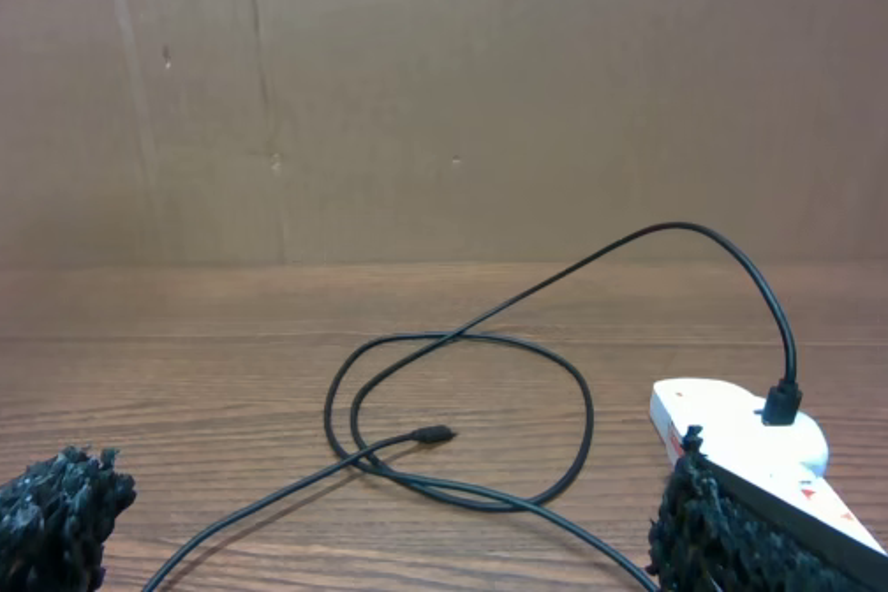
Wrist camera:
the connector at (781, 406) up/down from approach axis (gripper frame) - 10.7 cm down.
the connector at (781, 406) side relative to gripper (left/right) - Right.
